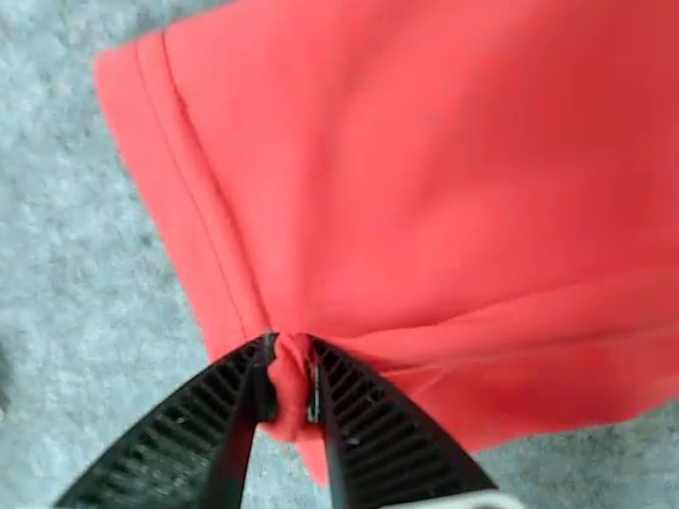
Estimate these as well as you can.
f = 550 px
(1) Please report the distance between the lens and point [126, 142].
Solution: About 14.7 centimeters from the camera.
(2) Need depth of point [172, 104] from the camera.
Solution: Roughly 14.1 centimeters from the viewpoint.
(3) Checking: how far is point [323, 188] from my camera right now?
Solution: 14.8 centimeters from the camera.
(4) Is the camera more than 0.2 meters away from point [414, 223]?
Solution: nope
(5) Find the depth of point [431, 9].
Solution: 13.0 centimeters, roughly.
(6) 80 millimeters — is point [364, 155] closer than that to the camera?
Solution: nope
